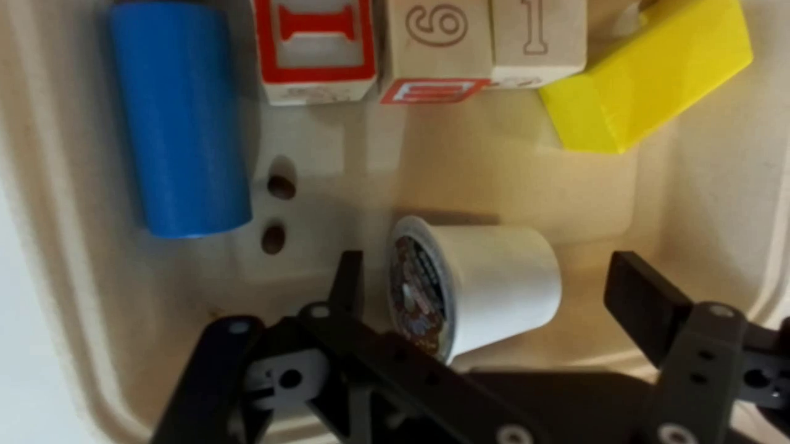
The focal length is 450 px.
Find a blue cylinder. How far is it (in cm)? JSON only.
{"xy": [181, 123], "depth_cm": 12.2}
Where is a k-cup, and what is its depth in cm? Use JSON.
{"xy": [494, 283], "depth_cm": 13.0}
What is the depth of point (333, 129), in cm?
15.4
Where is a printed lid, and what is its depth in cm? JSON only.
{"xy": [419, 289], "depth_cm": 13.5}
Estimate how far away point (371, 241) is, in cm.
16.7
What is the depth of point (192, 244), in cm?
15.2
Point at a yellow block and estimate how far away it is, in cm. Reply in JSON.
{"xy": [648, 81], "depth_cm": 14.5}
